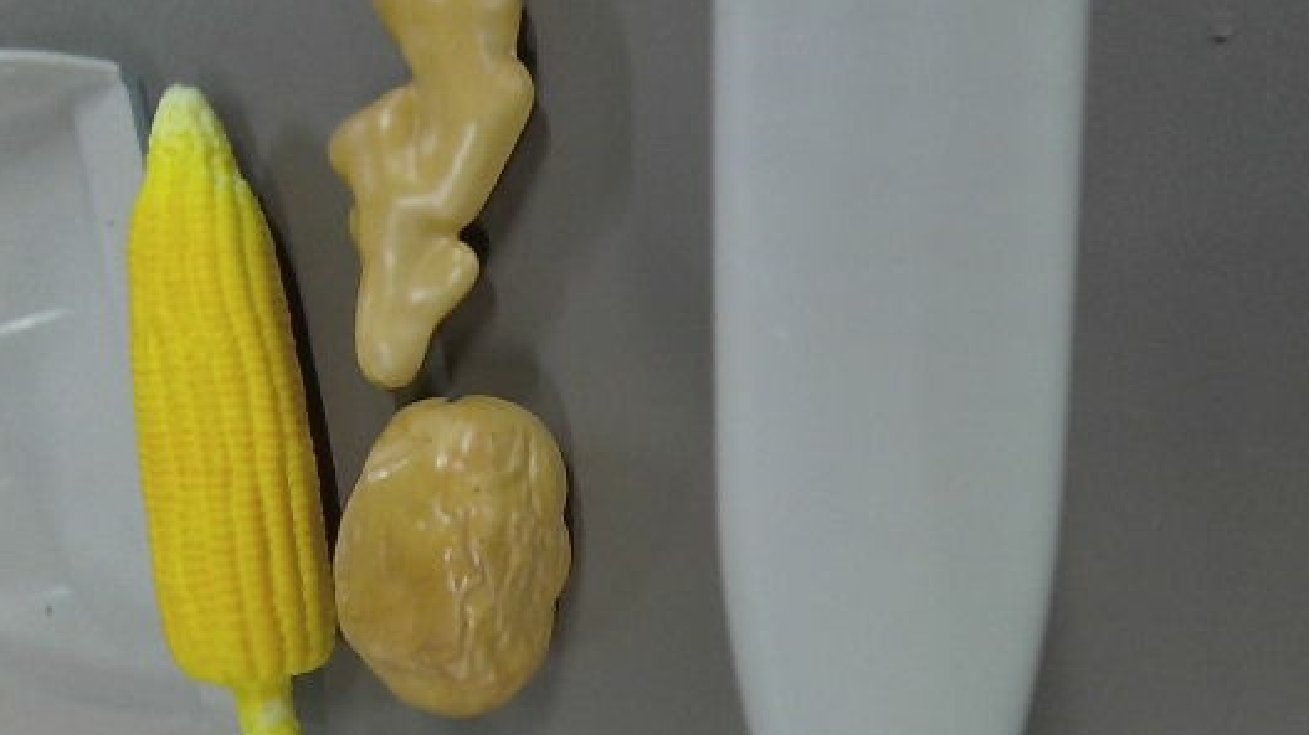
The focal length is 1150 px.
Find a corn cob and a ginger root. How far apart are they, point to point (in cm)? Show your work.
Corn cob: at (232, 497), depth ≈ 34.1 cm
Ginger root: at (418, 157), depth ≈ 32.4 cm
Offset across the image ≈ 11.3 cm
Depth offset = 34.1 - 32.4 = 1.7 cm
Total distance = √(offset across the image² + depth offset²) = √(11.3² + 1.7²) = 11.4 cm
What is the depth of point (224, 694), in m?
0.393
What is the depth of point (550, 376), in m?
0.344
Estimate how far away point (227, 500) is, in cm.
34.1
